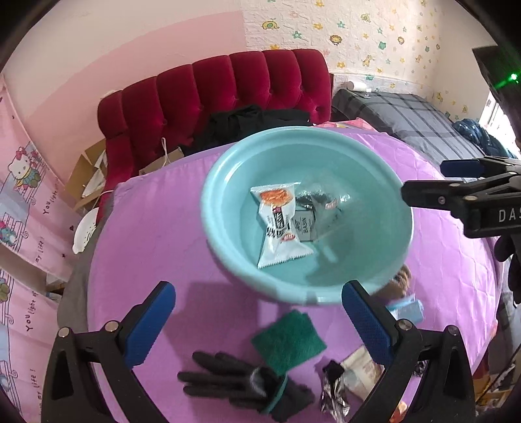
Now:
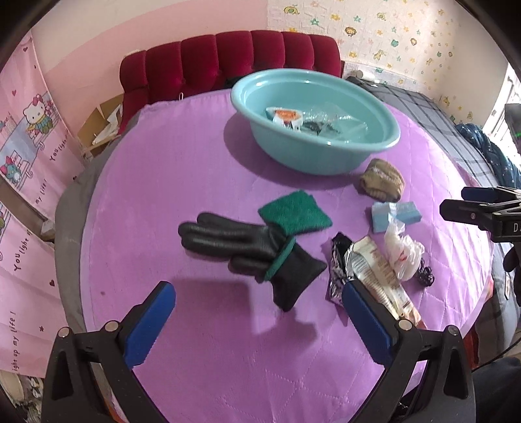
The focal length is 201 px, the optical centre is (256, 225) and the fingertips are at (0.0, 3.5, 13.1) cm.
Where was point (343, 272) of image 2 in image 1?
[333, 396]
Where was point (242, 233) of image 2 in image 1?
[235, 381]
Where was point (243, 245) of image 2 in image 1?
[238, 392]
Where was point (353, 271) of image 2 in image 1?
[345, 385]
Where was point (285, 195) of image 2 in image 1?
[278, 321]
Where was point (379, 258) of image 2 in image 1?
[371, 371]
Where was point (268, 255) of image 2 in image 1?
[261, 396]
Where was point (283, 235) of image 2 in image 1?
[275, 375]
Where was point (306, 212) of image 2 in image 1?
[299, 343]
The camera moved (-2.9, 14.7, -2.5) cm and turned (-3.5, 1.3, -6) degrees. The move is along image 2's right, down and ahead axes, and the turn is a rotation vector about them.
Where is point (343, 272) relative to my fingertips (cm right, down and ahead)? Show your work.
Match in image 1: (333, 396)
Lens distortion: too large to triangulate
Depth: about 19.8 cm
Right of the camera: about 9.4 cm
Down from the camera: about 5.1 cm
From the fingertips = (right, down, depth) - fingertips = (9.4, 5.1, 19.8) - (0.0, 3.5, 13.1) = (9.4, 1.6, 6.7) cm
Between the fingers? no
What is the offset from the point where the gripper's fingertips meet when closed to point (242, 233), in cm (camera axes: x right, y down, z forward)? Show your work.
Match in image 1: (235, 381)
Lens distortion: too large to triangulate
Depth: about 20.2 cm
Right of the camera = (x - centre x) * depth / focal length = (242 - 256) * 20.2 / 201 = -1.4 cm
Down from the camera = (y - centre y) * depth / focal length = (233 - 225) * 20.2 / 201 = 0.8 cm
From the fingertips = (right, down, depth) - fingertips = (-1.4, 0.8, 20.2) - (0.0, 3.5, 13.1) = (-1.4, -2.7, 7.1) cm
Between the fingers? no
